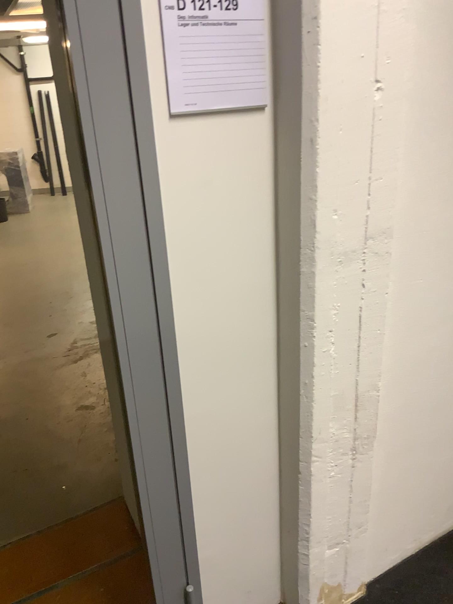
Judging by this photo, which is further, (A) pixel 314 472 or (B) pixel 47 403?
(B) pixel 47 403

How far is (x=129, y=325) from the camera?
1.05m

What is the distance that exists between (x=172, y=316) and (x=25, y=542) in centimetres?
156

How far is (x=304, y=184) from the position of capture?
102cm

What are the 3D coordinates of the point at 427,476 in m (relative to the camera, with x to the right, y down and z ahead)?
(0.66, 0.59, 1.64)

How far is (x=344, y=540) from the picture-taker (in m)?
1.49

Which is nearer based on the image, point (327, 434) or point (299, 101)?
point (299, 101)

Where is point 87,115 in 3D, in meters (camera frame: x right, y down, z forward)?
(-0.24, -0.32, 0.88)

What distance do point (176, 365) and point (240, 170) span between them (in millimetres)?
458

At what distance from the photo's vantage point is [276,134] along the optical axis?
1.06 m

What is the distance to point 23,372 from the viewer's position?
369 centimetres

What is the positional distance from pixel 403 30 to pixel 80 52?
627 mm

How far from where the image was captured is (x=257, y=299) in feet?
3.93

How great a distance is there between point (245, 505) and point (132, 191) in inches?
36.9

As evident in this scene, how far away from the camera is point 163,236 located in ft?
3.37

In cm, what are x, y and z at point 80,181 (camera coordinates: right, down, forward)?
(-30, -23, 102)

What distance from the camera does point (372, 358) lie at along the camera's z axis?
1281mm

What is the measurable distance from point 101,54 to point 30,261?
239cm

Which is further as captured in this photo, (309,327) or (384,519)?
(384,519)

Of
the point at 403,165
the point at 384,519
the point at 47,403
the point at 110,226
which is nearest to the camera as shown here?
the point at 110,226

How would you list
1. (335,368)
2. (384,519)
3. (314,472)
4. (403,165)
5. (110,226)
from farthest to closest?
(384,519) > (314,472) > (335,368) > (403,165) > (110,226)

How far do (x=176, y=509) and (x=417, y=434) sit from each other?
0.76 m

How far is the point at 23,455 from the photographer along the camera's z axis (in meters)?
2.82
